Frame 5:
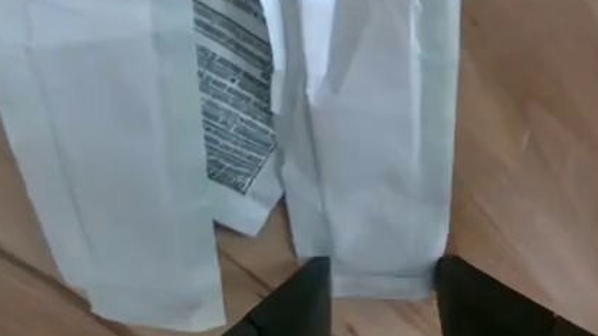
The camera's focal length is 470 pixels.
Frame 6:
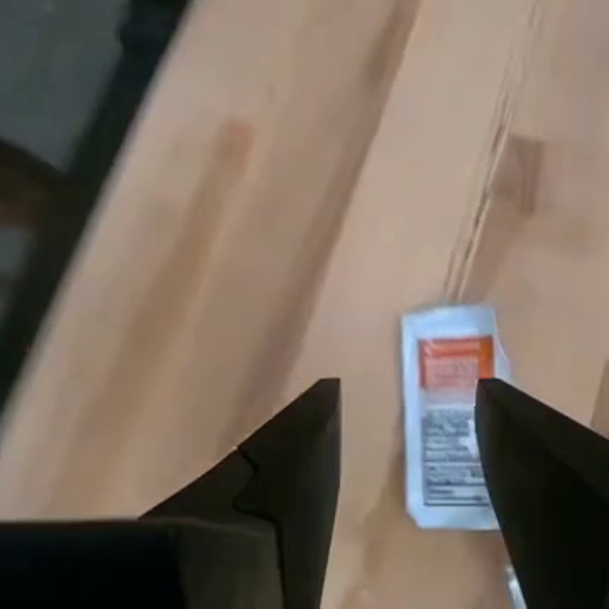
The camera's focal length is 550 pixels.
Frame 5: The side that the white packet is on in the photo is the left.
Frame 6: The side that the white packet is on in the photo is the right.
